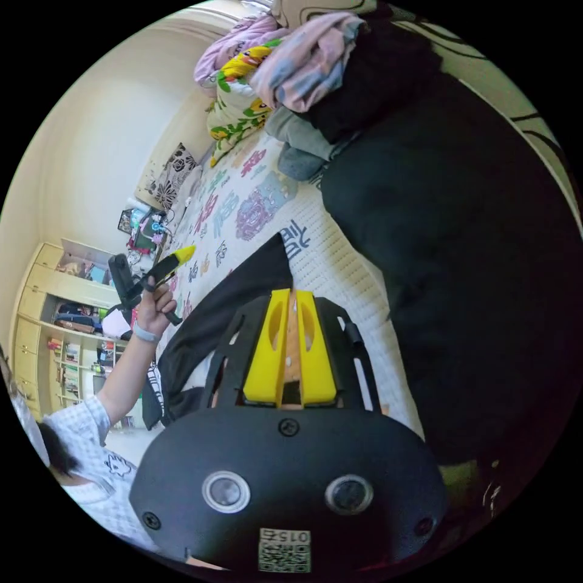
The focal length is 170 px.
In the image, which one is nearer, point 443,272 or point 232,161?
point 443,272

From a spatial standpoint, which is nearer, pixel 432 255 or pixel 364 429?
pixel 364 429

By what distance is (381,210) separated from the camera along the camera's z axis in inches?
5.35

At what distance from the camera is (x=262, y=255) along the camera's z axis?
0.966 ft

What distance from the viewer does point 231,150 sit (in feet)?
2.51

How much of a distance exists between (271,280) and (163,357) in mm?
755

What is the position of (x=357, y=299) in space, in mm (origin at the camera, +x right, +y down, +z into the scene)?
(73, 4, 185)

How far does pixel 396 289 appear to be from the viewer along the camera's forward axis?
128mm

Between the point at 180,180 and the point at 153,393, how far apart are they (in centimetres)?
178.7

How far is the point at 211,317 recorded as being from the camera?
367 millimetres

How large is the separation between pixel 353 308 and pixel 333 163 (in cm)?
18.1

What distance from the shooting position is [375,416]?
46mm

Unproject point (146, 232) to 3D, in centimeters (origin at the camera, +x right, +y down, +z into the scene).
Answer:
(-172.0, -73.9, 150.1)

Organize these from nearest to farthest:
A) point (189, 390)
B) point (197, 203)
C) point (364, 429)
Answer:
1. point (364, 429)
2. point (189, 390)
3. point (197, 203)

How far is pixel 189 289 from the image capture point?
1.771 feet

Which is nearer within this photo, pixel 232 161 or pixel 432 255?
pixel 432 255

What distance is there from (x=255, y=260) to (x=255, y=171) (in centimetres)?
34.3

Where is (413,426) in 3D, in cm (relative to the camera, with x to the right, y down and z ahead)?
(12.6, 13.6, 12.0)

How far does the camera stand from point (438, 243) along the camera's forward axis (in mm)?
114

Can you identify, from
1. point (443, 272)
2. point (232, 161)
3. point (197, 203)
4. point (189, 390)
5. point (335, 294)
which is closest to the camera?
point (443, 272)

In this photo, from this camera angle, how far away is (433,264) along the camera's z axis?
0.12m

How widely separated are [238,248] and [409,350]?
14.39 inches

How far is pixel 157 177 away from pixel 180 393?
6.618ft
